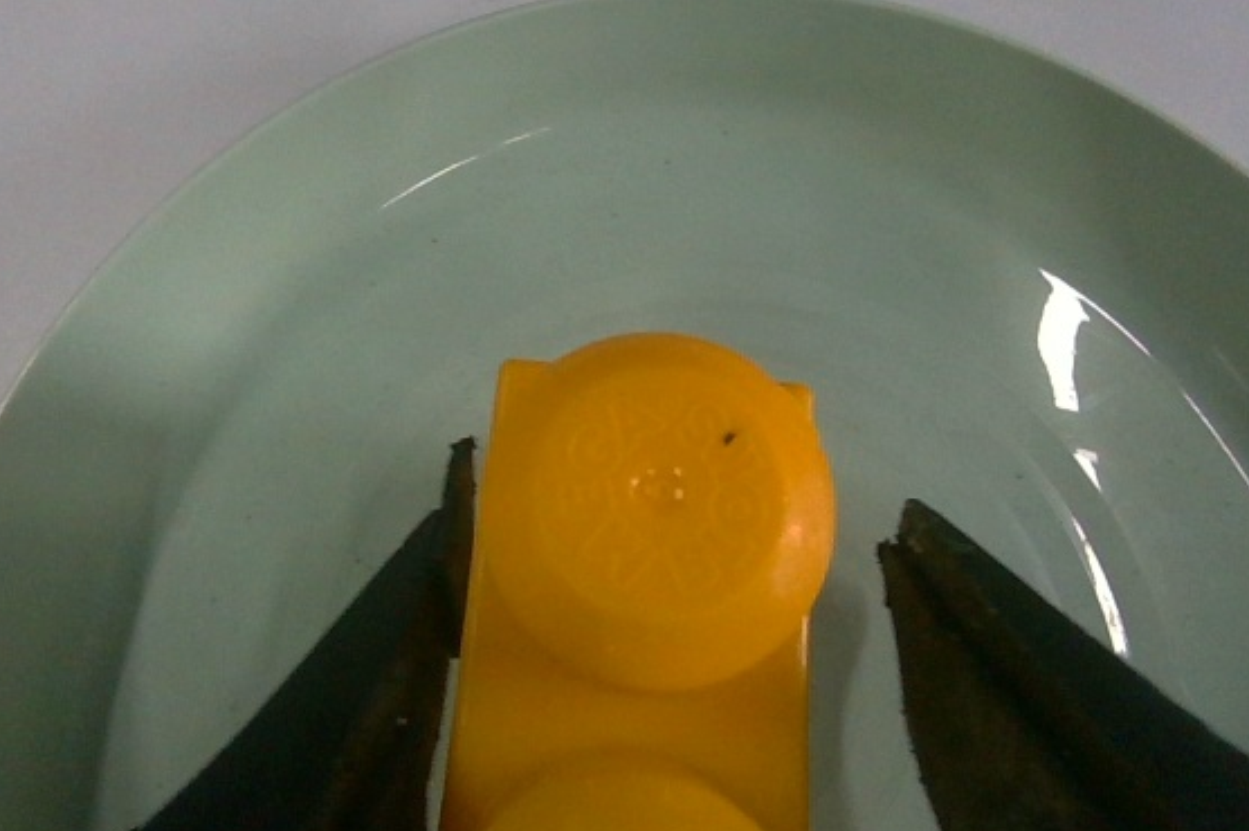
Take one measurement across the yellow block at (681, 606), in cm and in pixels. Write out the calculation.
True size ≈ 2.8 cm
Edges: (471, 589), (804, 617)
Apparent size = √((804 − 471)² + (617 − 589)²) = 334 px
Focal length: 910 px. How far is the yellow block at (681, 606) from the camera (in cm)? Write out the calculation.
Depth = focal length × true size ÷ apparent size = 910 × 2.8 ÷ 334 = 7.6 cm
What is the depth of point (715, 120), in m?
0.135
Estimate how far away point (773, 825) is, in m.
0.074
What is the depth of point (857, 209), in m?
0.132
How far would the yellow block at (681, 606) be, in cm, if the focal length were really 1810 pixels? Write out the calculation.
Depth = focal length × true size ÷ apparent size = 1810 × 2.8 ÷ 334 = 15.2 cm
